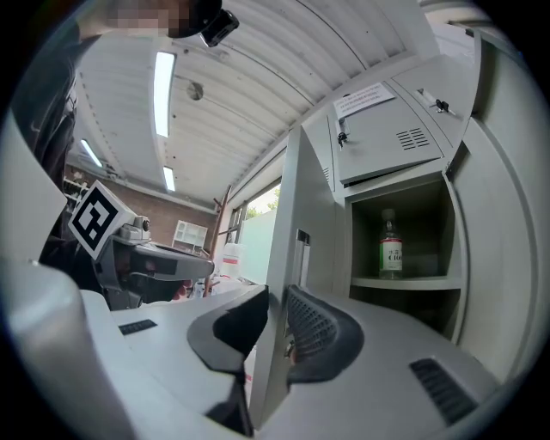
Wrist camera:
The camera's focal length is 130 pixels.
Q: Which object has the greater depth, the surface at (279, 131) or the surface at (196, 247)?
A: The surface at (196, 247).
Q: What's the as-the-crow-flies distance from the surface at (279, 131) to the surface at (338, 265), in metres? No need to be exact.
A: 2.0 meters.
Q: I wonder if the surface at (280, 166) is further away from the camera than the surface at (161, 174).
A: No.
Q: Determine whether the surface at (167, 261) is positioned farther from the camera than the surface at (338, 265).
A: No.
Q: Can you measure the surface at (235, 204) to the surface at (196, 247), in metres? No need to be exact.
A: 2.0 meters.
